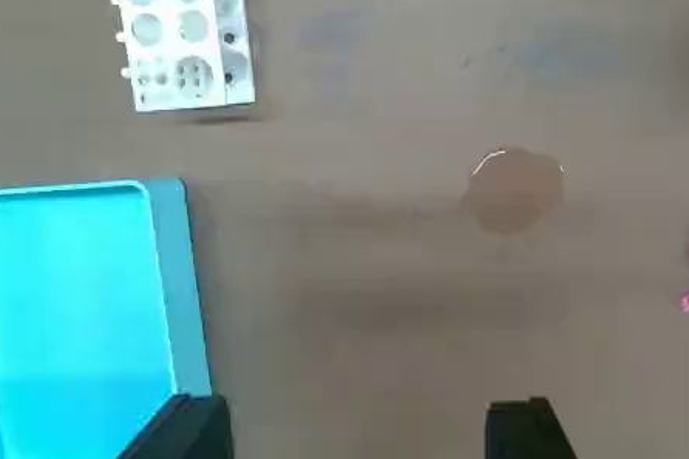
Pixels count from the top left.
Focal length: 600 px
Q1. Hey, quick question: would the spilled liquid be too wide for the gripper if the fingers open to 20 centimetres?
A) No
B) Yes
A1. A

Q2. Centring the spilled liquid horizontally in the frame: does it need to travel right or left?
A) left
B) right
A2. A

